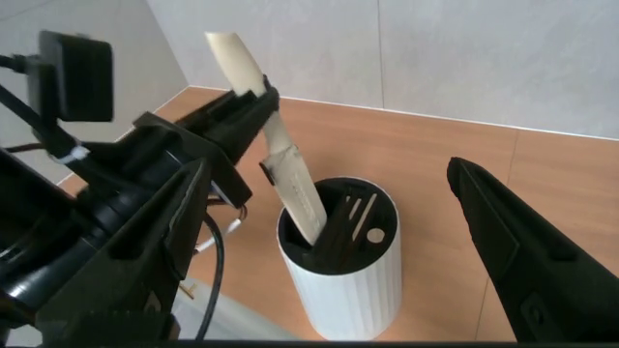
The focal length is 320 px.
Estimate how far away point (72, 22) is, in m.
0.86
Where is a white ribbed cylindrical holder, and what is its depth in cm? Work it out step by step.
Pixel: (351, 301)
Edge pixels: (299, 293), (401, 262)
Span in pixels = √((401 - 299)² + (293 - 262)²) = 107 px
True span ≈ 13.5 cm
Depth = focal length · true span / span in pixels = 320 · 13.5 / 107 = 40.4 cm
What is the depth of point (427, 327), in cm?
46.7
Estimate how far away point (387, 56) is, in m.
0.74
